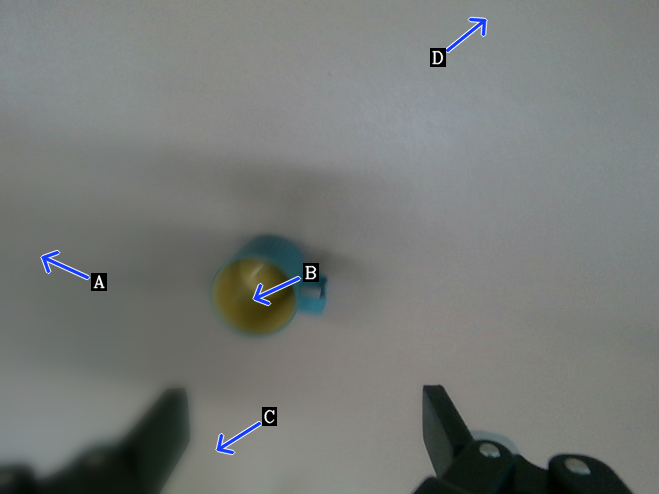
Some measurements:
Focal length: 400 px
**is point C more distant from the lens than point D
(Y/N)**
Y.

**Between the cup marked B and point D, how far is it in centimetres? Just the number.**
36.7

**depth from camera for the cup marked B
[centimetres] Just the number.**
44.7

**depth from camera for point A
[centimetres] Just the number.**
46.5

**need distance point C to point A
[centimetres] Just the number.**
32.2

